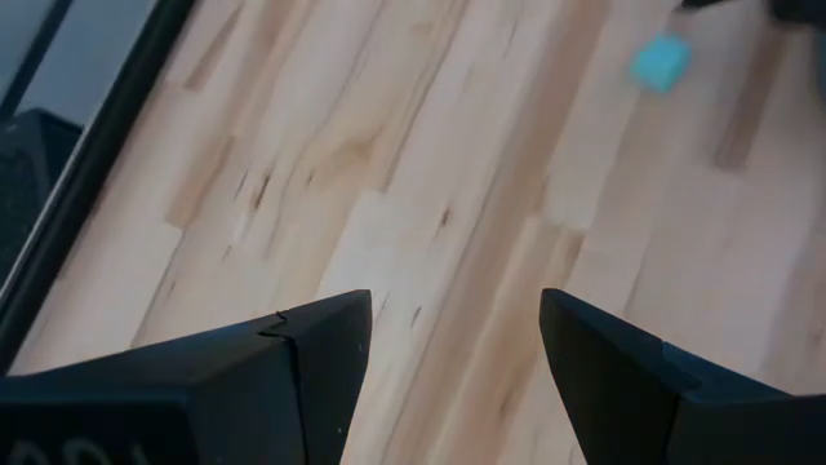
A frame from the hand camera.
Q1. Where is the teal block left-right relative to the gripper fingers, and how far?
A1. right 0.179 m

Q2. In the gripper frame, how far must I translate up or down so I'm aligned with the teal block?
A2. up 0.075 m

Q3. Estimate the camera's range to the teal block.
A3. 0.319 m

